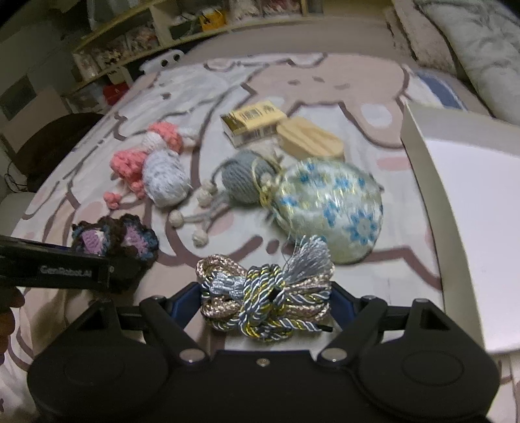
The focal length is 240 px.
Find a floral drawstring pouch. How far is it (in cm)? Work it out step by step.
Position in the image: (331, 208)
Opposite edges: (276, 175), (379, 234)
Apparent size = sqrt((379 - 276)**2 + (234 - 175)**2) = 119 px
Actual size ~ 9.7 cm
Depth = focal length * actual size / apparent size = 240 * 9.7 / 119 = 19.6 cm
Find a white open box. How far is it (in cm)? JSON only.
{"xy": [461, 208], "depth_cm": 18.6}
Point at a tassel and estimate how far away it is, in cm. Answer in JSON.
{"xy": [266, 293], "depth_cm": 12.1}
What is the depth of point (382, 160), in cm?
24.7
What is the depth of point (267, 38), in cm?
63.3
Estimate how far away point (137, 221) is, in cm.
19.7
